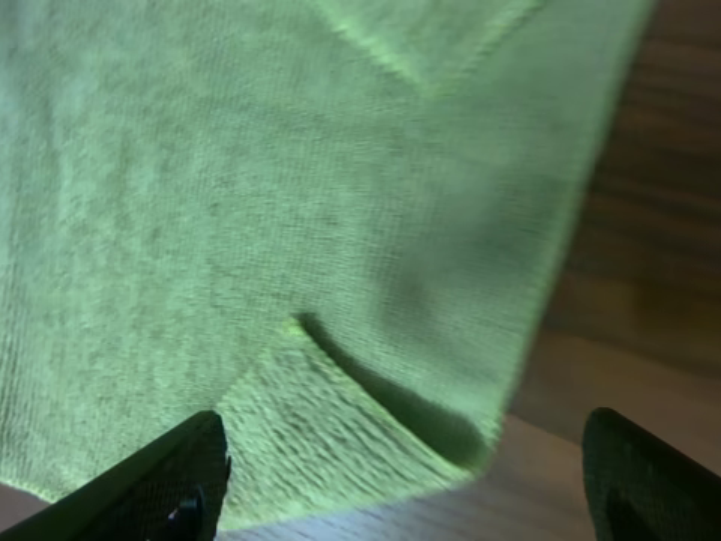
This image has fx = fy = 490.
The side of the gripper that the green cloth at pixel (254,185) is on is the left.
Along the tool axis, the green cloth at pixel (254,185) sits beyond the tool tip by 2.6 in.
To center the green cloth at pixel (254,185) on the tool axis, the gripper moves 1.6 in to the left and 1.4 in up.
